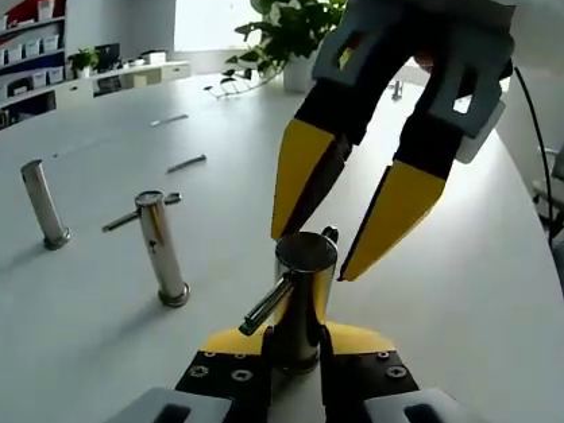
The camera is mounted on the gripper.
Q: I'd like the distance from the camera to the surface at <425, 186>.
A: 90 mm
Q: how far away is the surface at <413, 104> from the camera in this shot
A: 827 mm
Q: I'm checking: the surface at <405, 191> further than 40 mm from the camera?
A: yep
Q: Is the camera more than 1000 mm away from the surface at <101, 69>?
A: yep
Q: Quick check: how far is the surface at <101, 69> from the surface at <413, 104>?
A: 3562 mm
Q: Give the depth of the surface at <269, 49> relative to the camera.
A: 679 mm
Q: how far between the surface at <425, 186> and the surface at <185, 10>
A: 4542 mm
